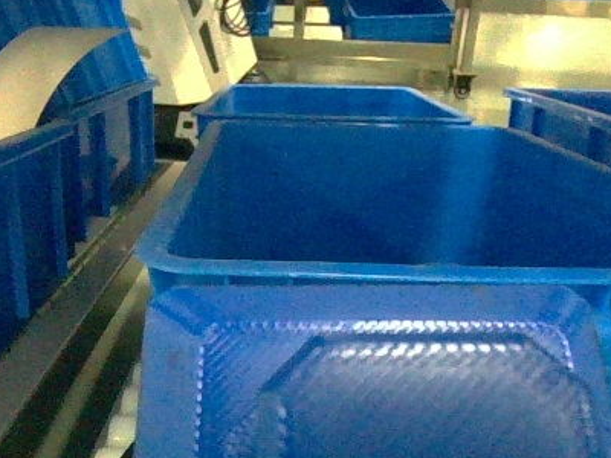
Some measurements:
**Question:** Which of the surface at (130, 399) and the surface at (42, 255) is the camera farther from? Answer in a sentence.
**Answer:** Out of the surface at (130, 399) and the surface at (42, 255), the one further from the camera is the surface at (42, 255).

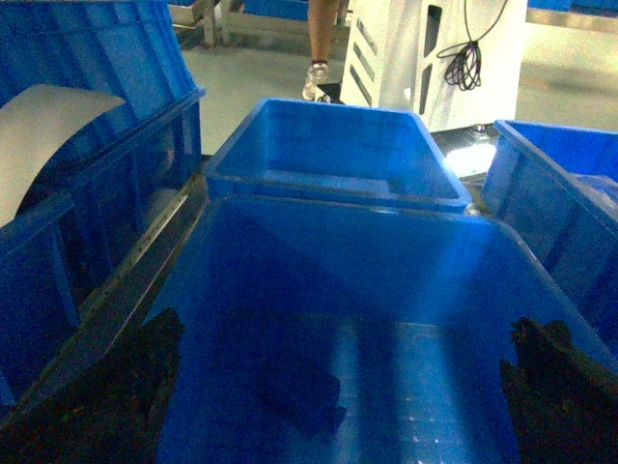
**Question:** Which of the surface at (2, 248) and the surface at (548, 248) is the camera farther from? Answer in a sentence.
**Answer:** Out of the surface at (2, 248) and the surface at (548, 248), the one further from the camera is the surface at (548, 248).

